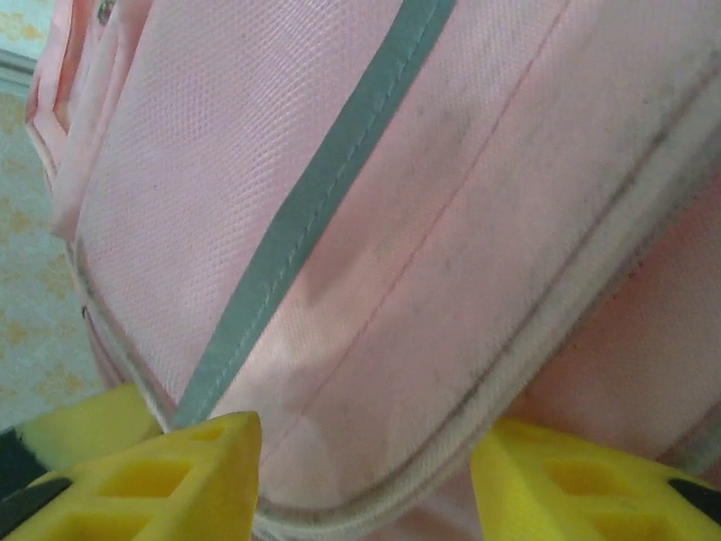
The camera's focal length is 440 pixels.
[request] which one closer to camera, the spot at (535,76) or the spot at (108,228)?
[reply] The spot at (535,76).
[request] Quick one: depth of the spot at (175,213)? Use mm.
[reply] 132 mm.
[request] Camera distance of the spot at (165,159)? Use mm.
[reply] 134 mm.
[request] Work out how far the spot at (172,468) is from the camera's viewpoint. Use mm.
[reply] 71 mm.
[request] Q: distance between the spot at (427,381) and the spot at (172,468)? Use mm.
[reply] 45 mm.
